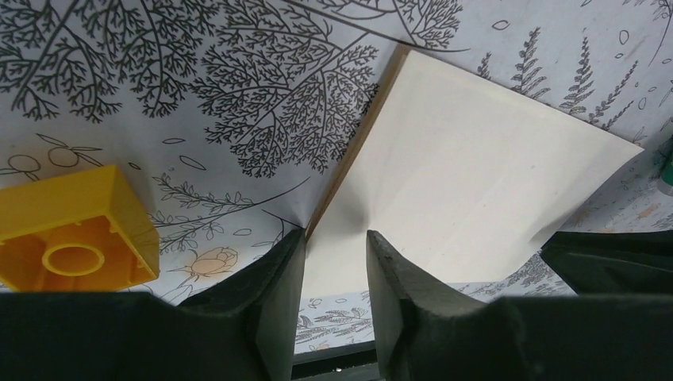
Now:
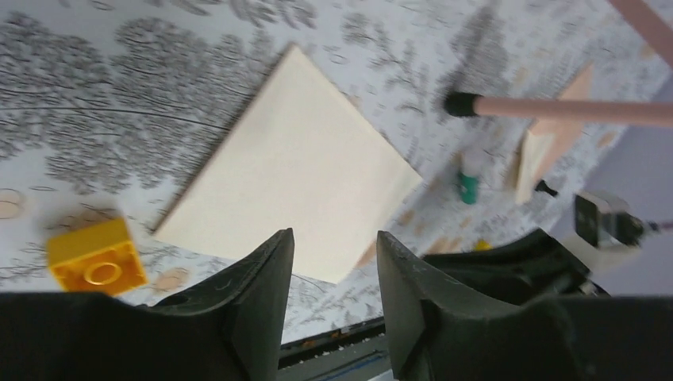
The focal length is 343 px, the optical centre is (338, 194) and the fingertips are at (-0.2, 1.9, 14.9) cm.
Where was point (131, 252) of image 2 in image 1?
[114, 229]
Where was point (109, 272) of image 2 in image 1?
[85, 259]
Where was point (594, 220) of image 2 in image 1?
out of view
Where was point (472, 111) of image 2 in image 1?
out of view
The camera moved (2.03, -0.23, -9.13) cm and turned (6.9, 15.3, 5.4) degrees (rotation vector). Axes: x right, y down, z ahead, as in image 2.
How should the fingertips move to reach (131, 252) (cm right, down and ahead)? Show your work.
In image 1: (114, 229)
Lens distortion: small
Corrected for the turn = (114, 229) rotated by (-6.9, -15.3, -5.4) degrees = (-50, 319)
Disparity in x = -50 - 131 = -181 px
Pixels from centre = -50 - 338 = -388 px
Depth = (focal length × move right - pixels from centre × move ahead) / disparity = (343 × 2.03 - (-388) × (-9.13)) / (-181) = (696.29 - 3542.44) / (-181) = -2846.15 / (-181) = 15.7 cm
Right of the camera = (x - centre x) × depth / focal length = (131 - 338) × 15.7 / 343 = -9.5 cm
Down from the camera = (y - centre y) × depth / focal length = (252 - 194) × 15.7 / 343 = 2.7 cm
From the fingertips = (right, down, depth) - fingertips = (-9.5, 2.7, 15.7) - (-0.2, 1.9, 14.9) = (-9.3, 0.8, 0.8) cm
Would closing now pinch that exact spot? no
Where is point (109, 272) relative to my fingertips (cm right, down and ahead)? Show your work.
In image 1: (85, 259)
Lens distortion: small
Corrected for the turn = (85, 259) rotated by (-6.9, -15.3, -5.4) degrees = (-100, 368)
Disparity in x = -100 - 109 = -209 px
Pixels from centre = -100 - 338 = -438 px
Depth = (focal length × move right - pixels from centre × move ahead) / disparity = (343 × 2.03 - (-438) × (-9.13)) / (-209) = (696.29 - 3998.94) / (-209) = -3302.65 / (-209) = 15.8 cm
Right of the camera ≈ -10.7 cm
Down from the camera ≈ 3.7 cm
From the fingertips = (right, down, depth) - fingertips = (-10.7, 3.7, 15.8) - (-0.2, 1.9, 14.9) = (-10.5, 1.8, 0.9) cm
Would closing now pinch that exact spot? no
